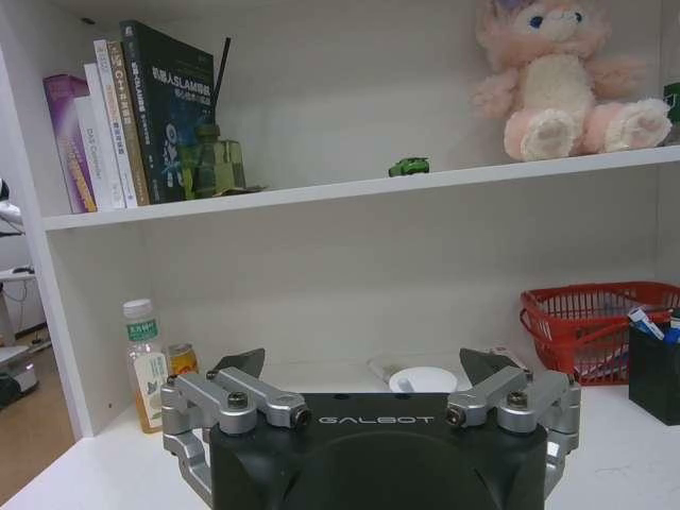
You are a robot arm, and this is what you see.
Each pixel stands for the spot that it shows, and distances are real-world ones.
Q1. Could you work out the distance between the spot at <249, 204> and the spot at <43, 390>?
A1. 2998mm

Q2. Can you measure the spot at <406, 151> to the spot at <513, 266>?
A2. 291mm

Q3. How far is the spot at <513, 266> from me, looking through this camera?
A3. 776mm

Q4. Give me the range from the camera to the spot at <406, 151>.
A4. 752mm

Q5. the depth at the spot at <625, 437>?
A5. 515mm

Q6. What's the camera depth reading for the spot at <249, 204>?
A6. 554mm

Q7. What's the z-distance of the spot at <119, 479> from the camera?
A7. 540mm

